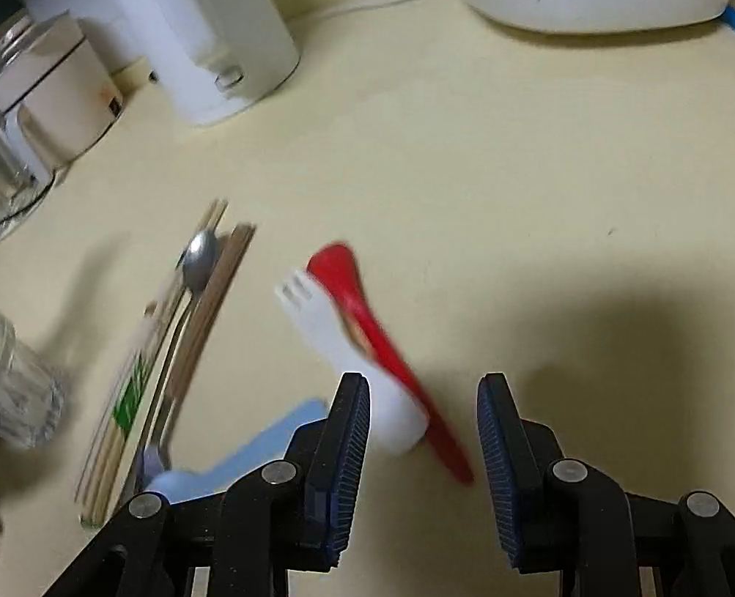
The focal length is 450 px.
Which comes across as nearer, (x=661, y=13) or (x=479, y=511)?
(x=479, y=511)

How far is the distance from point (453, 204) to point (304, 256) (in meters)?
0.08

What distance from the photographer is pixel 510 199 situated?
20.9cm

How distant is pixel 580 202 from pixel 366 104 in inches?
7.32

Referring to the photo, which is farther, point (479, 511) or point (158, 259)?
point (158, 259)

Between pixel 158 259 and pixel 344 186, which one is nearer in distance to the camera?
pixel 344 186

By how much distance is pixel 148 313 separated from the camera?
260 millimetres

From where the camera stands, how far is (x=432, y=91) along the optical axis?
29.2 centimetres

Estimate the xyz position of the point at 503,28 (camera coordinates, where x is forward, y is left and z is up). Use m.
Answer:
(0.322, -0.110, 0.229)

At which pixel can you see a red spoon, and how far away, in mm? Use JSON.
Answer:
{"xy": [375, 335], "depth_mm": 190}

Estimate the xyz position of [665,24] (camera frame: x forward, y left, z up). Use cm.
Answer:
(22.5, -20.8, 19.5)

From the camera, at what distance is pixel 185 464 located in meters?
0.19

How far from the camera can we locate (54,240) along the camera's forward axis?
402 millimetres

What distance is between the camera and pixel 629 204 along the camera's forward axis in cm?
18.1

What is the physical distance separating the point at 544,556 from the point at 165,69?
44.5cm

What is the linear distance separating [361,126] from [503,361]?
202mm

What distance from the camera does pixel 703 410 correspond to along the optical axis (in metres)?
0.12

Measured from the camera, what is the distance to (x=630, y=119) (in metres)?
0.21
